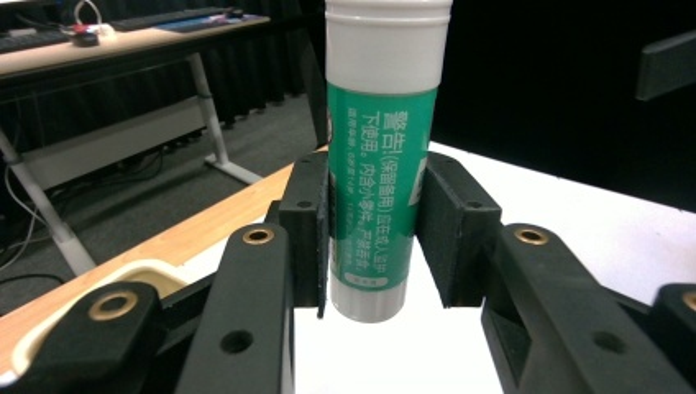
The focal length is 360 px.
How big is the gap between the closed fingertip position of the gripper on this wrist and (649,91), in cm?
16.0

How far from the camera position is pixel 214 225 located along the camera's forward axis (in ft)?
1.49

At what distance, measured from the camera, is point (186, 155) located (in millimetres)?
2057

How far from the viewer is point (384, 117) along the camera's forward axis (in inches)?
3.30

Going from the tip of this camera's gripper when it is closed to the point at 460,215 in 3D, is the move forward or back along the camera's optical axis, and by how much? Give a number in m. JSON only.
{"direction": "back", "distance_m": 0.032}

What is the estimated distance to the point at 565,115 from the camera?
73.4cm

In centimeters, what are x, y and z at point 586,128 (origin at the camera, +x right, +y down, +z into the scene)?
(48.2, -13.9, 71.5)

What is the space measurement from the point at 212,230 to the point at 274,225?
1.313 ft

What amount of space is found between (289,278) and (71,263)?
1613 mm

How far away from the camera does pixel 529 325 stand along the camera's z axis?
6.1 cm

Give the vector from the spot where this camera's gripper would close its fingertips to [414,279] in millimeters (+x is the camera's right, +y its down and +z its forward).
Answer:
(53, 77, 229)

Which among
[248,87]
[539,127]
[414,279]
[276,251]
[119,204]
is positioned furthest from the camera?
[248,87]

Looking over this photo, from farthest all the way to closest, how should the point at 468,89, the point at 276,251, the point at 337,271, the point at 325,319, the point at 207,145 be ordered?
the point at 207,145
the point at 468,89
the point at 325,319
the point at 337,271
the point at 276,251

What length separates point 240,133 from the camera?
2263 millimetres

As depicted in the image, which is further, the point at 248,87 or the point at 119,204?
the point at 248,87

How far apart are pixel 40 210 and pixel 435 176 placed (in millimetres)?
1691

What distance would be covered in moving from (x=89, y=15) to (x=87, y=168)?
0.57 metres

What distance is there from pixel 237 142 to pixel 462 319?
2.06 m

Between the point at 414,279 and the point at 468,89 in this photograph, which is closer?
the point at 414,279

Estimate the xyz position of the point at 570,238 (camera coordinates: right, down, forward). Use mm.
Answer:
(233, 43, 372)

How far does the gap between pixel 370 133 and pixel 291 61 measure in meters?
2.71

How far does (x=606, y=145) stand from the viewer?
69.9cm

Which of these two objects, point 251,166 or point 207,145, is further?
point 207,145

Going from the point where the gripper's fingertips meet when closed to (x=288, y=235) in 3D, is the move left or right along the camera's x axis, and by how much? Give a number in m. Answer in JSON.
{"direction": "left", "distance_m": 0.022}

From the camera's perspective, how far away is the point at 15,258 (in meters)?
1.37

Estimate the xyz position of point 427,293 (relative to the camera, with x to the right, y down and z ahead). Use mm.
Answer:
(72, 87, 325)

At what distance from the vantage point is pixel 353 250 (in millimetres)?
105
